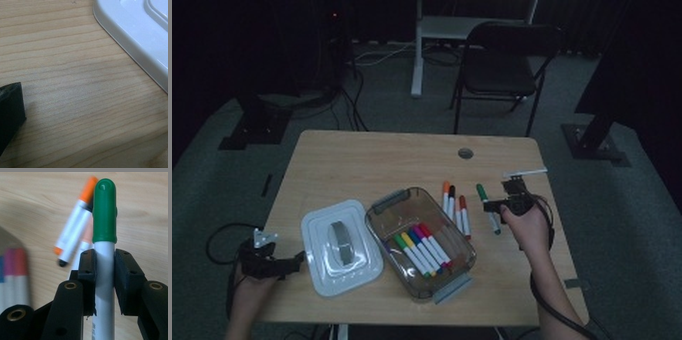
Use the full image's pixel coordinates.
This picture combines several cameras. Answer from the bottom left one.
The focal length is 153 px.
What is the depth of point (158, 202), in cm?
21.1
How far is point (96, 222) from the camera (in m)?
0.095
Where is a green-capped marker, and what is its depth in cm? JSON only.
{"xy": [104, 224], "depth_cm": 9.3}
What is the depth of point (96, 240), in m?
0.096
